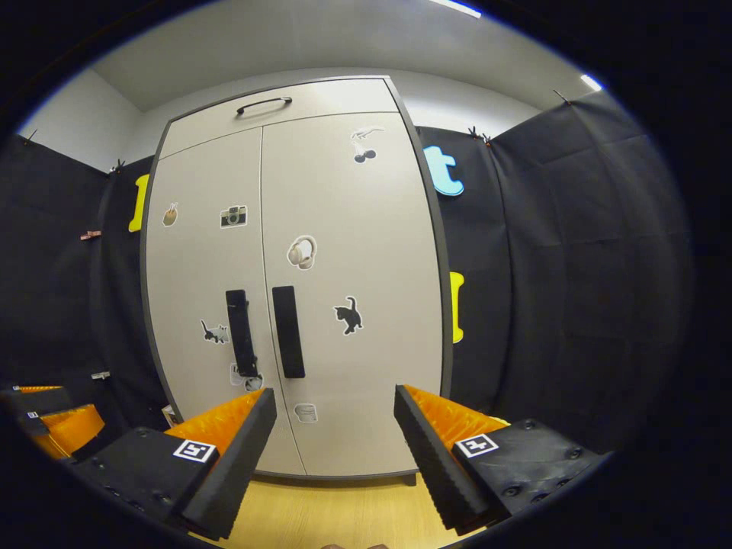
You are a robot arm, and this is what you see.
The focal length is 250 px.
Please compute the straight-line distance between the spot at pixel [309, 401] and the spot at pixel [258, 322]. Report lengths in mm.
around 171 mm
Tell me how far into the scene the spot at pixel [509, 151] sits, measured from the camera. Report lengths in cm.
around 86.4 cm
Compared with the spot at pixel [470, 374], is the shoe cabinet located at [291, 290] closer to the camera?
yes
